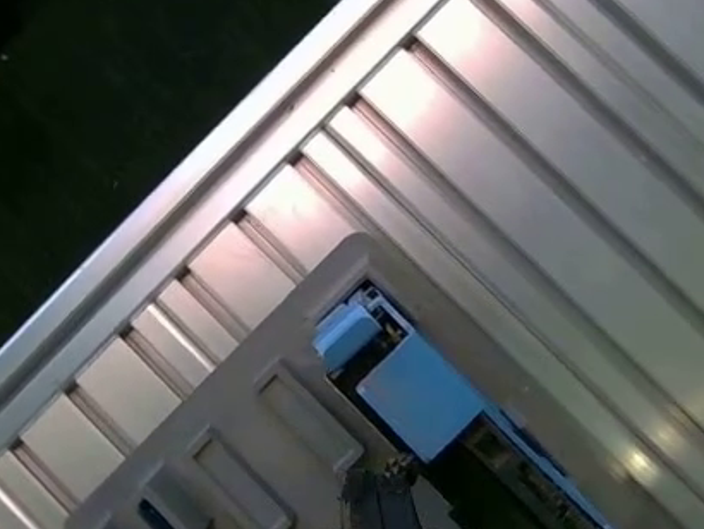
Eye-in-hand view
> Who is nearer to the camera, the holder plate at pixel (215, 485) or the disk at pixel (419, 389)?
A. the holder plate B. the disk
B
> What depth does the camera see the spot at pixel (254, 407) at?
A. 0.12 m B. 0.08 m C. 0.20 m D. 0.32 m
D
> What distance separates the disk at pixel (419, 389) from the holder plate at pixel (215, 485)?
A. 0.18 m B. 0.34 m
A
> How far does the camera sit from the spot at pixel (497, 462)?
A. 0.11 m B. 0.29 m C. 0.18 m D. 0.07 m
C
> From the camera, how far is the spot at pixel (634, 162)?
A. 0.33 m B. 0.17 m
A
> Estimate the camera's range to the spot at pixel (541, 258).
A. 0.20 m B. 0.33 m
B
